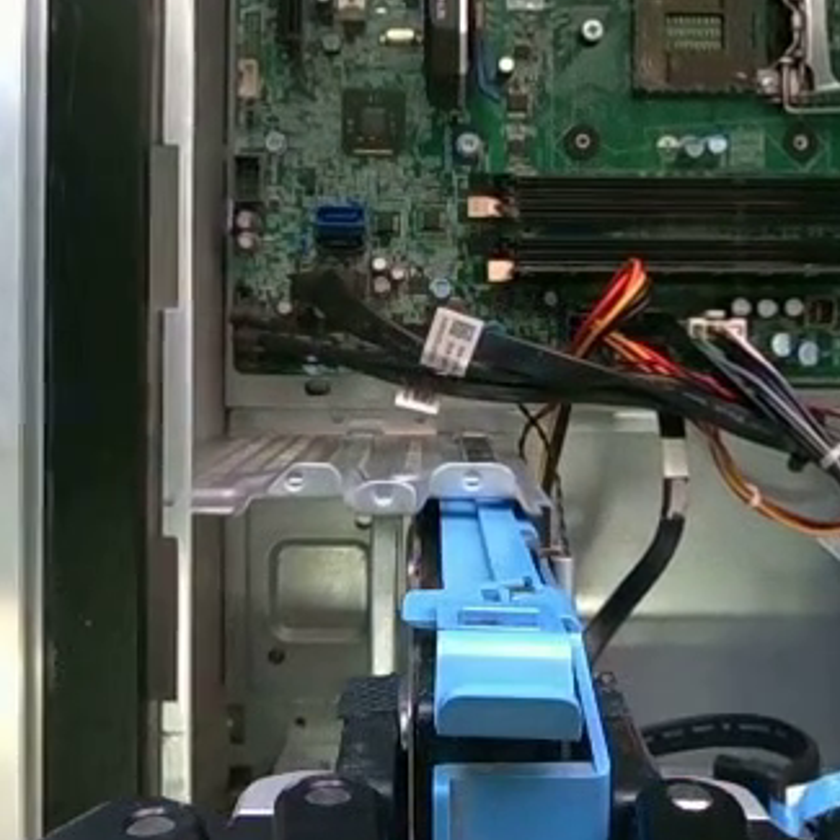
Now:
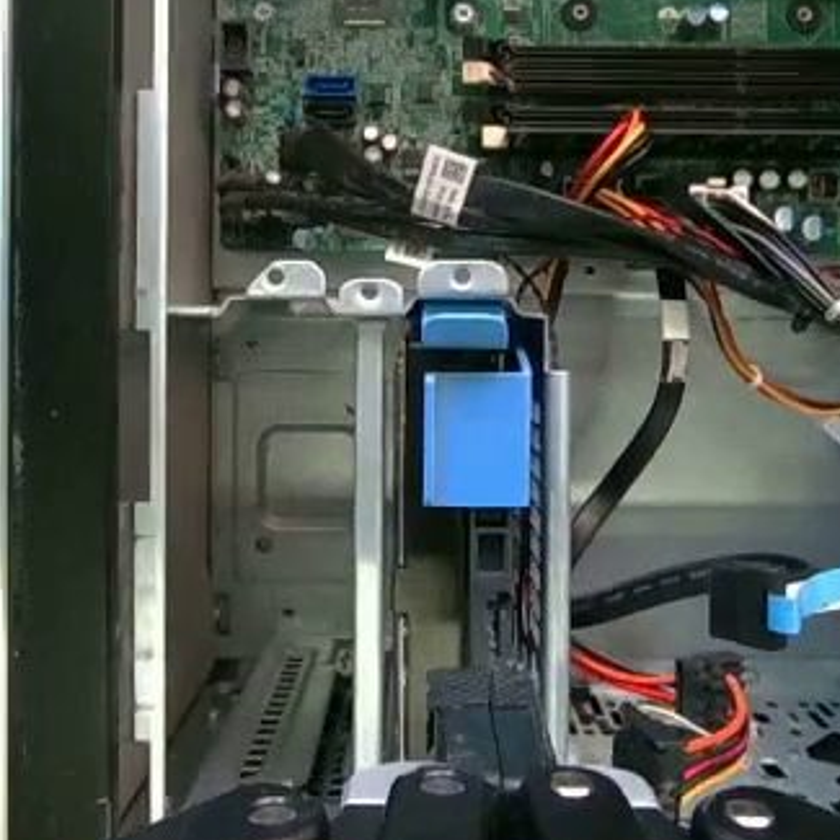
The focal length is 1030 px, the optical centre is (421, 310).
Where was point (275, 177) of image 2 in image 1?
[286, 306]
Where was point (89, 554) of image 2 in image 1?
[119, 755]
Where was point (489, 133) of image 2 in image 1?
[495, 267]
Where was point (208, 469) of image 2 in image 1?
[221, 584]
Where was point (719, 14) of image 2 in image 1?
[718, 143]
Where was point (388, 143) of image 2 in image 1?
[397, 273]
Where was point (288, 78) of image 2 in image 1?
[298, 206]
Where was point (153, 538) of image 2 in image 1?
[180, 734]
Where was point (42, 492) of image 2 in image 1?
[75, 697]
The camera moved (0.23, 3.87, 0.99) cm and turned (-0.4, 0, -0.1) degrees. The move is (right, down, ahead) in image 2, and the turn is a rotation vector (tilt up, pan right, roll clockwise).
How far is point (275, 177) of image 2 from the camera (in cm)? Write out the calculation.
Same point in image 1: (286, 306)
Lens distortion: small
With the camera's turn undone = (286, 306) rotated by (0.4, 0, 0.1) degrees = (286, 299)
Shift in y = 299 - 177 = 122 px
Pixels from centre = 299 - 310 = -11 px
Depth = (focal length * move down - pixels from centre * move ahead) / shift = (1030 * 3.87 - (-11) * 0.99) / 122 = (3986.1 - (-10.89)) / 122 = 3996.99 / 122 = 32.8 cm
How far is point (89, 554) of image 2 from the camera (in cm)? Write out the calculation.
Same point in image 1: (119, 755)
Lens distortion: small
With the camera's turn undone = (119, 755) rotated by (0.4, 0, 0.1) degrees = (119, 746)
Shift in y = 746 - 554 = 192 px
Pixels from centre = 746 - 310 = 436 px
Depth = (focal length * move down - pixels from centre * move ahead) / shift = (1030 * 3.87 - 436 * 0.99) / 192 = (3986.1 - 431.64) / 192 = 3554.46 / 192 = 18.5 cm
